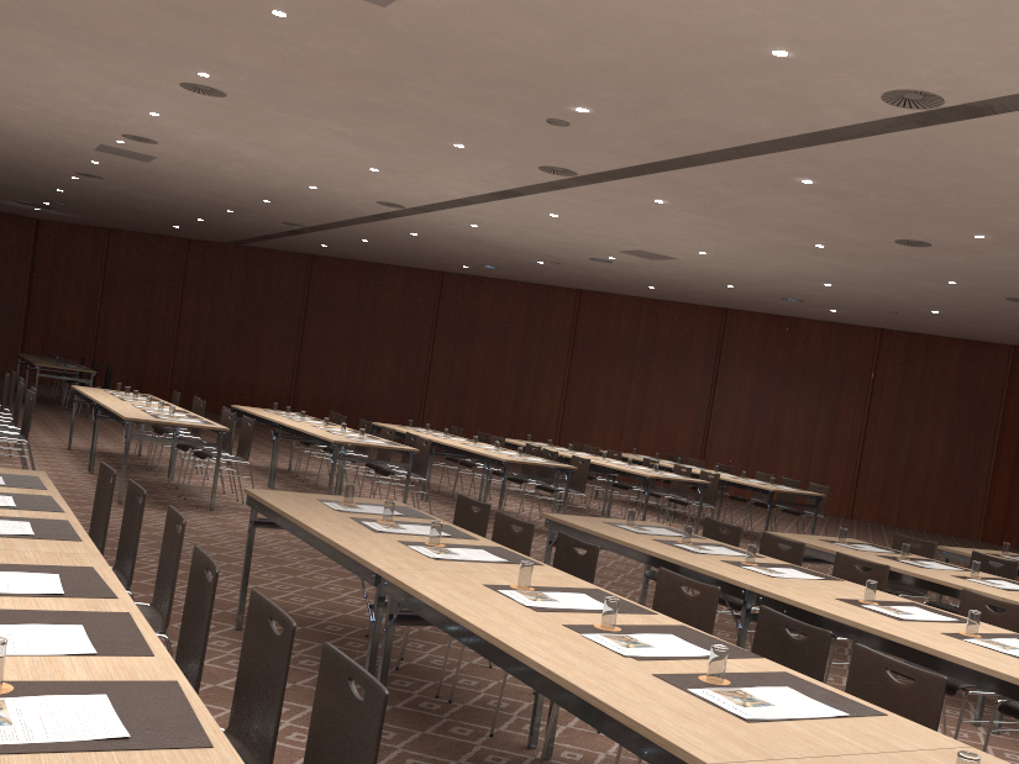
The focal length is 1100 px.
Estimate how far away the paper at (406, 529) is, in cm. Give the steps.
Edge pixels: (365, 526), (446, 531)
Real span ~ 42.5 cm
Span in the image = sqrt((446 - 365)**2 + (531 - 526)**2) = 81 px
Distance = focal length * real span / span in the image = 1100 * 42.5 / 81 = 577.2 cm
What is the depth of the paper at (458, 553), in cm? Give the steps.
Edge pixels: (409, 545), (508, 560)
Real span ~ 47.4 cm
Span in the image = sqrt((508 - 409)**2 + (560 - 545)**2) = 100 px
Distance = focal length * real span / span in the image = 1100 * 47.4 / 100 = 521.4 cm
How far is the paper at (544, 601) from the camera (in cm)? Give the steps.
Edge pixels: (511, 598), (602, 602)
Real span ~ 36.4 cm
Span in the image = sqrt((602 - 511)**2 + (602 - 598)**2) = 91 px
Distance = focal length * real span / span in the image = 1100 * 36.4 / 91 = 440.0 cm
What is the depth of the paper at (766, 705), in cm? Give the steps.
Edge pixels: (688, 690), (845, 716)
Real span ~ 47.6 cm
Span in the image = sqrt((845 - 688)**2 + (716 - 690)**2) = 159 px
Distance = focal length * real span / span in the image = 1100 * 47.6 / 159 = 329.3 cm
